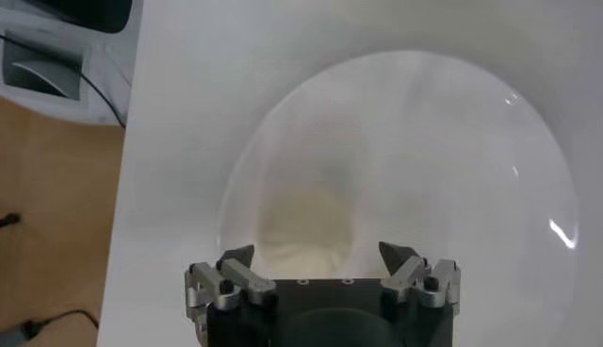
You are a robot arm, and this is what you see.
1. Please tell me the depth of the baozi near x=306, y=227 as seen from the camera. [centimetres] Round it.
27 cm.
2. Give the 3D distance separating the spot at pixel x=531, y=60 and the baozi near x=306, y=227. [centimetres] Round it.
26 cm.
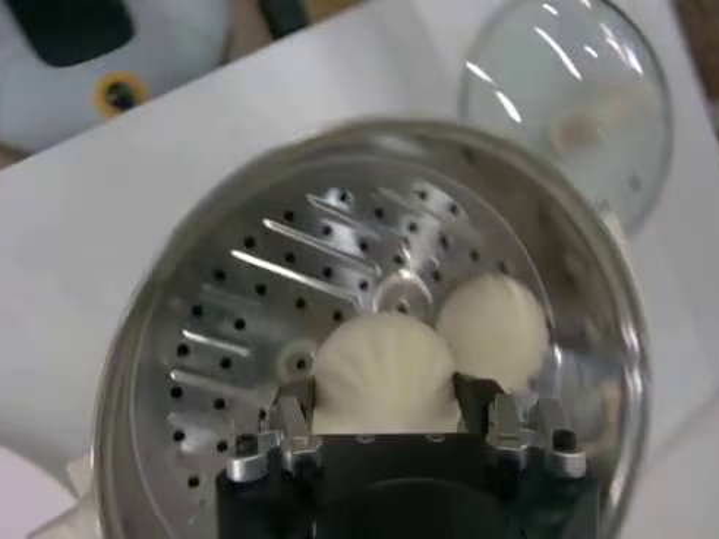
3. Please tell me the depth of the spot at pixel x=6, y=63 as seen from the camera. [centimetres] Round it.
81 cm.
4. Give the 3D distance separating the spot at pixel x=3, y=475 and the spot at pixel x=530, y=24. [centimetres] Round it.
64 cm.
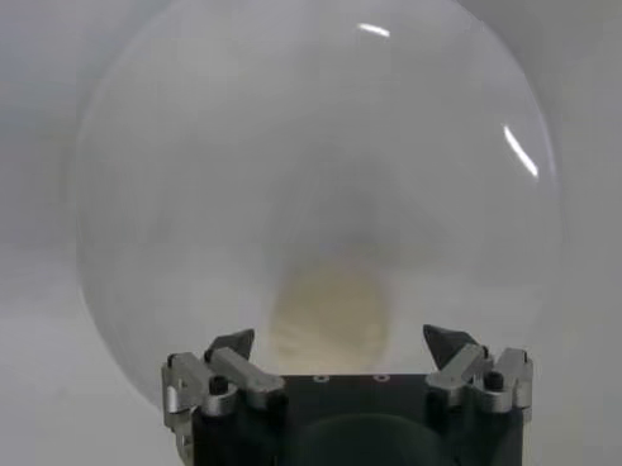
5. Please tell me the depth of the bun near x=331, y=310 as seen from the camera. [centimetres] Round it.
29 cm.
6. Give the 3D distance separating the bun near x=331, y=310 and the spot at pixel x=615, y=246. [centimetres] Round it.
24 cm.
